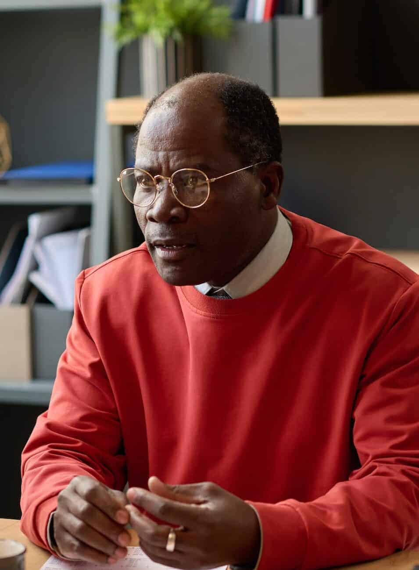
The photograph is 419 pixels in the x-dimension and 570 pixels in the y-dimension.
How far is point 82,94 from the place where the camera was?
4.79m

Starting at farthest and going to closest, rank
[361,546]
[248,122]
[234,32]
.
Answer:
[234,32] > [248,122] > [361,546]

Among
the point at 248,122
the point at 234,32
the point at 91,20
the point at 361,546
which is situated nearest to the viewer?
the point at 361,546

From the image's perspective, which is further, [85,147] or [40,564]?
[85,147]

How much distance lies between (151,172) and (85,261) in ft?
6.13

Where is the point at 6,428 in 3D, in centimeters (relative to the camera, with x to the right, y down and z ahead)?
(-65, 46, 500)

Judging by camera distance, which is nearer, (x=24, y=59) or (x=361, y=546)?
(x=361, y=546)

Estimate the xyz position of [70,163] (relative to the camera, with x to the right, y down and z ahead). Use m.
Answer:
(-0.41, -0.36, 4.67)

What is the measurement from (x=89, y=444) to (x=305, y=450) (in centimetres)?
34

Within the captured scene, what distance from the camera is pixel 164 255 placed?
92.7 inches

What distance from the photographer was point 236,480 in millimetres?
2434

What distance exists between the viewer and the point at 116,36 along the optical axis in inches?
155

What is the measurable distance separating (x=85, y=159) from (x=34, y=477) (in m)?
2.70

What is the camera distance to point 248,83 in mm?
2468

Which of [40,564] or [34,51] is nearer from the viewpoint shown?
[40,564]

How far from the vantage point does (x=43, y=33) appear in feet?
15.6

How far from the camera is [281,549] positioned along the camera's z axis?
1.89 m

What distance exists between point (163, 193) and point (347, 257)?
13.6 inches

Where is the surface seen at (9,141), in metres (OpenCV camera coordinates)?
(-0.62, -0.45, 4.87)

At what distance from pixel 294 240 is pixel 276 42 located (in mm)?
1269

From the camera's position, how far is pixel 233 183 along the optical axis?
92.9 inches

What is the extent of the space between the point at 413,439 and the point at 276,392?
1.01 feet

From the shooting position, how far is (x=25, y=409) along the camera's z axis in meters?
5.02
